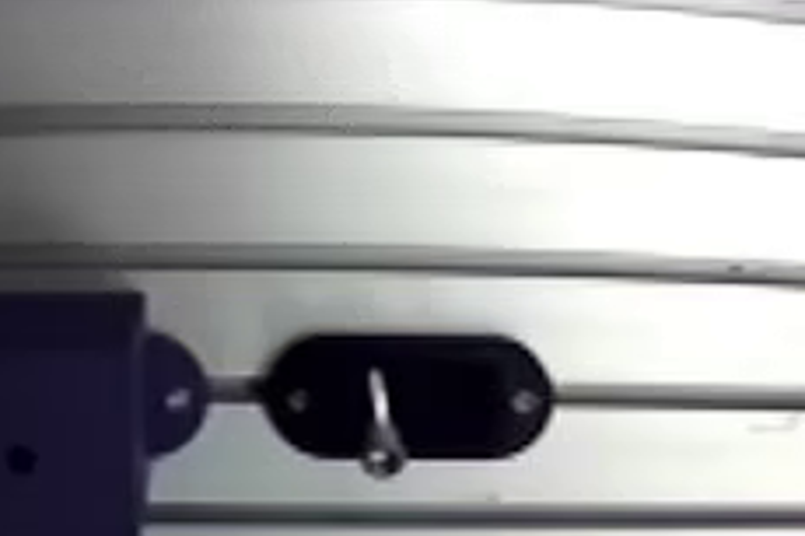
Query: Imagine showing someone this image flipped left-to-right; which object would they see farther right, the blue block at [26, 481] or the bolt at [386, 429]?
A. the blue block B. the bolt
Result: A
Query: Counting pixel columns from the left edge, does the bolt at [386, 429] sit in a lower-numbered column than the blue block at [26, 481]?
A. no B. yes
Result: A
